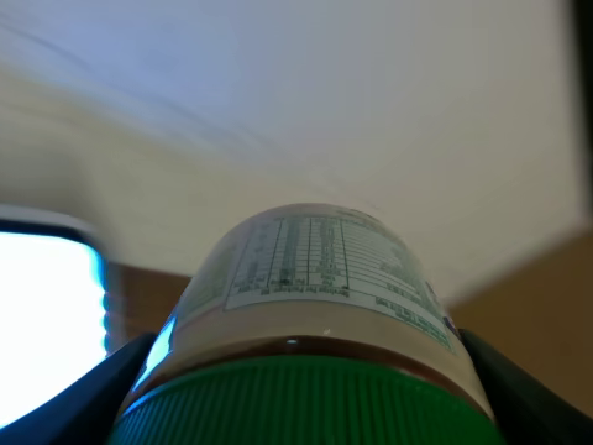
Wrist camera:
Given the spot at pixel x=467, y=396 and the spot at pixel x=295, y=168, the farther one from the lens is the spot at pixel x=295, y=168.
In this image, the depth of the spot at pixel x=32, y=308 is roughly 0.169 m.
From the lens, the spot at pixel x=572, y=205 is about 0.597 m away.
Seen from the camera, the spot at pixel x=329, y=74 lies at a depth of 0.234 m.
